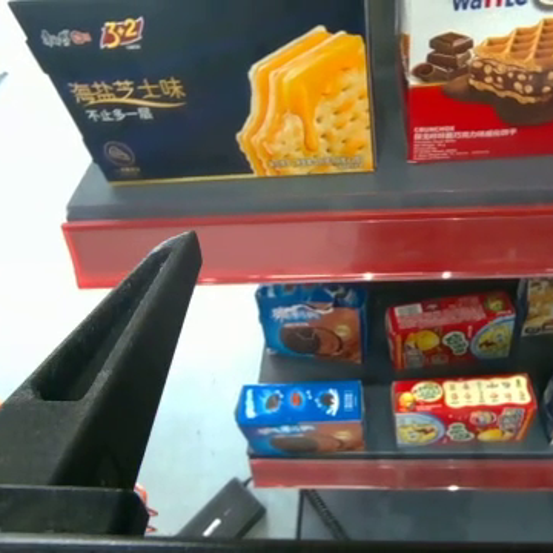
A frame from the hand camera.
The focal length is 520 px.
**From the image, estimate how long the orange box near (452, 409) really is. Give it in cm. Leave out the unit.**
14.0

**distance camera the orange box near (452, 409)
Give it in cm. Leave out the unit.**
52.7

